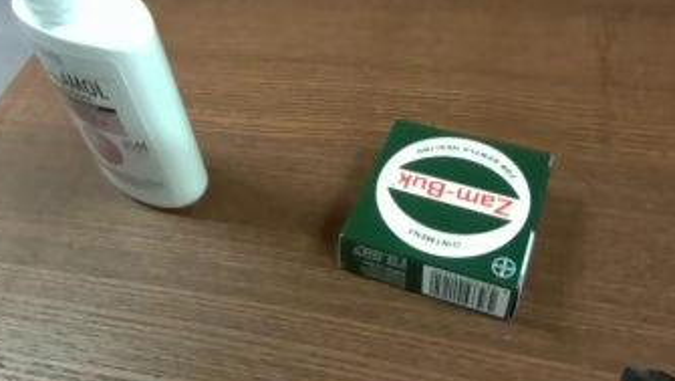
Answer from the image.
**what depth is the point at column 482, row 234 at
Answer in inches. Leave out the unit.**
9.2

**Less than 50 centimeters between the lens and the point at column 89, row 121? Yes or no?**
Yes.

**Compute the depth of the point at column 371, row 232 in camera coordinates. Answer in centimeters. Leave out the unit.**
23.9

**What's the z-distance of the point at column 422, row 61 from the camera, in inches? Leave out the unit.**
13.0

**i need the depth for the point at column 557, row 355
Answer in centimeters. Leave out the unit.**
23.1

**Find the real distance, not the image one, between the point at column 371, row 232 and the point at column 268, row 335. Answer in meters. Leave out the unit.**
0.054

